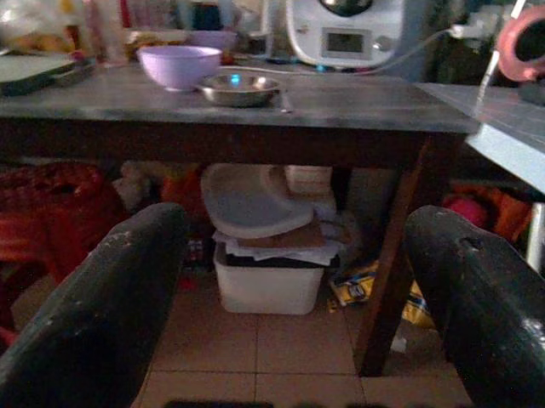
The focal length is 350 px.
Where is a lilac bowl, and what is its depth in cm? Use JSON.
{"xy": [199, 59], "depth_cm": 55.4}
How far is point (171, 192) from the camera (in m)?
1.100
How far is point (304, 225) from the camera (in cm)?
103.2
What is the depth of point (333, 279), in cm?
107.1
